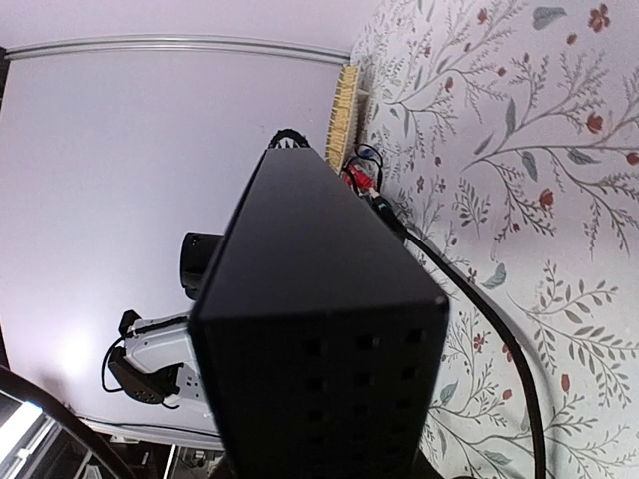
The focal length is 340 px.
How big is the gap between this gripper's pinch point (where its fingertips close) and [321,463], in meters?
0.039

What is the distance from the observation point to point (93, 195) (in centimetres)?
68.2

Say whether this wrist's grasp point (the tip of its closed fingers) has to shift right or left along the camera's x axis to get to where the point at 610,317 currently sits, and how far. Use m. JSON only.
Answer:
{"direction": "right", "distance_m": 0.132}

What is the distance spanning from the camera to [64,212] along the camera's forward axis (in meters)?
0.671

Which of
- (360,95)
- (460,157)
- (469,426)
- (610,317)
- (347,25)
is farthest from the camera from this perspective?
(347,25)

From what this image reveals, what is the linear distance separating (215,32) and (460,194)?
676mm

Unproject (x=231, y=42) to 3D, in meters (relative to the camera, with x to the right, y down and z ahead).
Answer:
(-0.208, -0.448, 0.677)

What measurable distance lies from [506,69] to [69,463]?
3923 millimetres

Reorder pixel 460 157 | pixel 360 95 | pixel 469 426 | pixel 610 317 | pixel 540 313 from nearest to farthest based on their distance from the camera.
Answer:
pixel 610 317 < pixel 540 313 < pixel 469 426 < pixel 460 157 < pixel 360 95

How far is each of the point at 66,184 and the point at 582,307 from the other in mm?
935

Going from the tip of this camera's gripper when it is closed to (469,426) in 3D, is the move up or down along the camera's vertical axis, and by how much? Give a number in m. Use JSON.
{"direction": "down", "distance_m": 0.085}

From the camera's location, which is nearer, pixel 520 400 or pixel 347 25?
pixel 520 400

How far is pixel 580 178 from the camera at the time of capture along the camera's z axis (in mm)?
140

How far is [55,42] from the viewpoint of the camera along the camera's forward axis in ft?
1.900

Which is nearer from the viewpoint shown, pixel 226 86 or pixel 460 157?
pixel 460 157

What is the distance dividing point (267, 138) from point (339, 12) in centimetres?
32.3

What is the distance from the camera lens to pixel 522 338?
0.569ft

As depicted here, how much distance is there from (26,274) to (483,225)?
1012mm

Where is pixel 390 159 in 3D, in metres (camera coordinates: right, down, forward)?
(0.088, -0.100, 0.421)

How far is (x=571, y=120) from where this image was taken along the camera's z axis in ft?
0.472

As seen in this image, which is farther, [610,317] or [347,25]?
[347,25]

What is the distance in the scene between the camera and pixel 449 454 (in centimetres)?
22.1

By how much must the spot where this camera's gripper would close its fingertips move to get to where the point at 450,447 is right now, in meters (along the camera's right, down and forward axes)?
(0.102, 0.115, 0.129)

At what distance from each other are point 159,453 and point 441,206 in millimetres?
1082

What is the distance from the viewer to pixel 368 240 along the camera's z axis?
6.6 cm

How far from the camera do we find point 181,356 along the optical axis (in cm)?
38.5

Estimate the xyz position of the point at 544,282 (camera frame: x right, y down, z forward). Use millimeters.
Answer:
(126, 26, 163)
